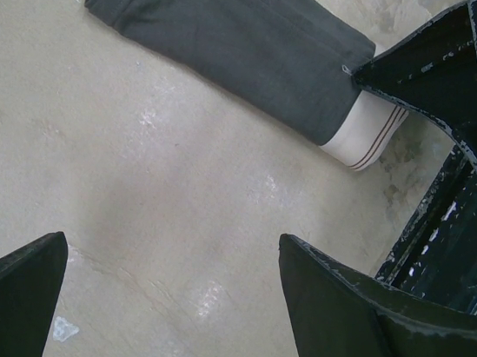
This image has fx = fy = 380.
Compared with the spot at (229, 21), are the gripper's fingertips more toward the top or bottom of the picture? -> Bottom
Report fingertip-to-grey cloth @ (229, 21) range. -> About 6.9 inches
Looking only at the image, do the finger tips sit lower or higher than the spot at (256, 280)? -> Higher
